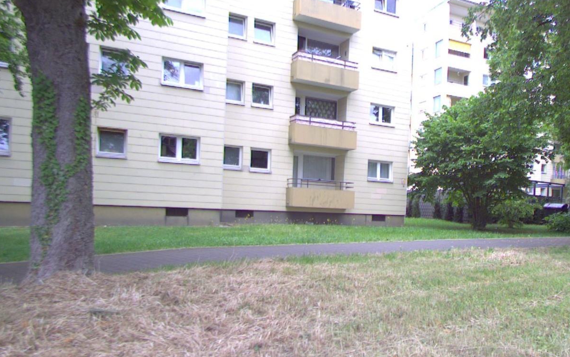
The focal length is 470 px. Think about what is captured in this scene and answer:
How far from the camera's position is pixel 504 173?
18743 millimetres

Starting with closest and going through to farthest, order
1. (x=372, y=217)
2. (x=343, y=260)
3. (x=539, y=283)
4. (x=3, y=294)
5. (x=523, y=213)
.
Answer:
1. (x=3, y=294)
2. (x=539, y=283)
3. (x=343, y=260)
4. (x=372, y=217)
5. (x=523, y=213)

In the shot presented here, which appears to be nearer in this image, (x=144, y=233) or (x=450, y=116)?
(x=144, y=233)

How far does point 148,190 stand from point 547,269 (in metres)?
13.5

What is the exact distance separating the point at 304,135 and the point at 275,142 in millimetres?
1332

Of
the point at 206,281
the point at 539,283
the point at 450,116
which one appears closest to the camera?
the point at 206,281

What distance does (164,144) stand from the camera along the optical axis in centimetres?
2113

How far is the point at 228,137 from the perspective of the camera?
788 inches

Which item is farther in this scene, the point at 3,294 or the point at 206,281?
the point at 206,281

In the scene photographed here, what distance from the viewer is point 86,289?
5.18 m

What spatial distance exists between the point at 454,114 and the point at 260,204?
397 inches

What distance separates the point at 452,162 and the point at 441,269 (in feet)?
44.7

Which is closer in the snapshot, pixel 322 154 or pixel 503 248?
pixel 503 248

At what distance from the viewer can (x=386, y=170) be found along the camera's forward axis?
23.4m

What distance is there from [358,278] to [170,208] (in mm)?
12625

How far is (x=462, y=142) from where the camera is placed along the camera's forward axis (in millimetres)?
20213

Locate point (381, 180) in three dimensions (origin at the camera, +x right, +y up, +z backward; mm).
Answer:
(4684, -88, -22687)

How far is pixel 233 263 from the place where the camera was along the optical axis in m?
7.93

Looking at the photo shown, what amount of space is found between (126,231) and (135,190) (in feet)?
9.26

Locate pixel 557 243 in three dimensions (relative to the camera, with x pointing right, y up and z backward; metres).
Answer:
(8.75, -1.98, -14.31)

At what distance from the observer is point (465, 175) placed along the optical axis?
2291cm

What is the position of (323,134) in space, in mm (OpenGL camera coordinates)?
(1733, 1820, -20790)

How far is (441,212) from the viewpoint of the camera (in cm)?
2845
